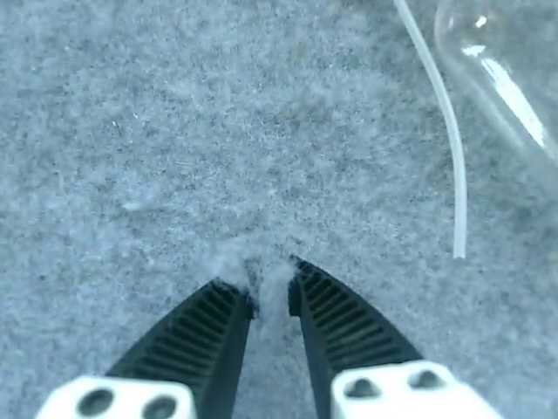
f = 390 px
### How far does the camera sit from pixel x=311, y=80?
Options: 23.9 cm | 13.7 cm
13.7 cm

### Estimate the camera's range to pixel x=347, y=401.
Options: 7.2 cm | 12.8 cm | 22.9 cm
7.2 cm

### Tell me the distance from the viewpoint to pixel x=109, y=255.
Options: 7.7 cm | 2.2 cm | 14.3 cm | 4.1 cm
14.3 cm

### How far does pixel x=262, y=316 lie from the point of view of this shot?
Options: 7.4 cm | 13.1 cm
13.1 cm

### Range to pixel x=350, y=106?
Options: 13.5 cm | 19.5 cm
13.5 cm

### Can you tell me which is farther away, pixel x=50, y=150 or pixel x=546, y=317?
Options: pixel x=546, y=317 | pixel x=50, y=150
pixel x=50, y=150

